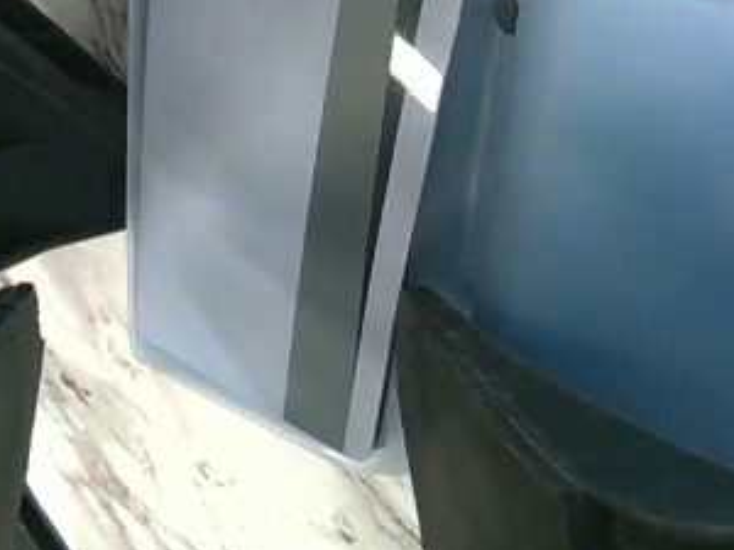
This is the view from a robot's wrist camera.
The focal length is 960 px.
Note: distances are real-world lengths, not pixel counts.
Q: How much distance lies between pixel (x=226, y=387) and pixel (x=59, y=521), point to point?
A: 0.183 meters
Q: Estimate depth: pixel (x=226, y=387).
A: 0.180 meters
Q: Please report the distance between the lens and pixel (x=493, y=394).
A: 0.100 meters
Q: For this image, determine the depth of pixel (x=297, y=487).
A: 0.228 meters
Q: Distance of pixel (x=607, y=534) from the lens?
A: 0.063 meters
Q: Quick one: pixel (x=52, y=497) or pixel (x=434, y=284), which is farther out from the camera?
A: Pixel (x=52, y=497)
